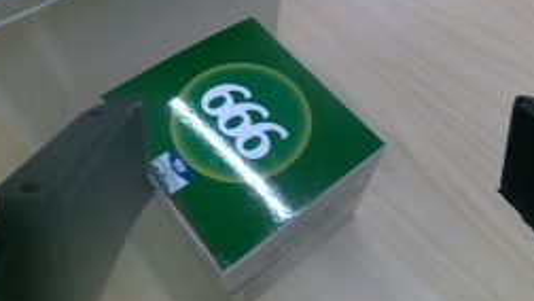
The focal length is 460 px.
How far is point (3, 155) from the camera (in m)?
0.246
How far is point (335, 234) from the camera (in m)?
0.229
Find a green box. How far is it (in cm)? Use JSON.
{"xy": [265, 153], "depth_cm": 16.9}
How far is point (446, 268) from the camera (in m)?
0.221
